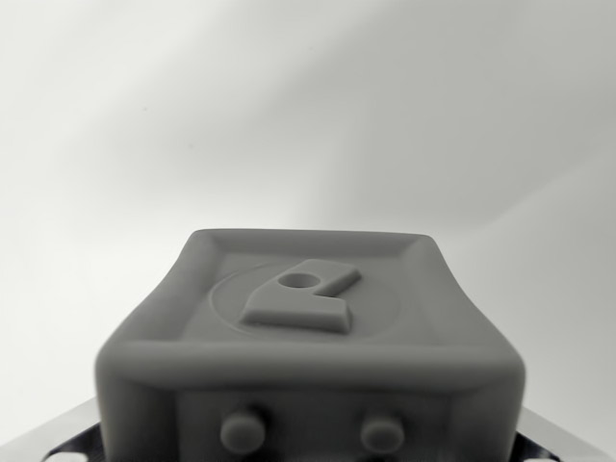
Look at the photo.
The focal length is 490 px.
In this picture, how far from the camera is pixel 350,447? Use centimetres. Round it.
Roughly 7 centimetres

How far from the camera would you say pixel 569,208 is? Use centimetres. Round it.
Roughly 19 centimetres

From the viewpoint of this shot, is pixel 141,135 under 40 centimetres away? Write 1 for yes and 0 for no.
1

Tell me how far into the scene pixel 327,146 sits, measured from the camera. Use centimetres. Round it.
Roughly 18 centimetres

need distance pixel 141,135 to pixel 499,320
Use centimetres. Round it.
Roughly 16 centimetres

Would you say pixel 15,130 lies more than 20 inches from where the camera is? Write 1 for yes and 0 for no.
0

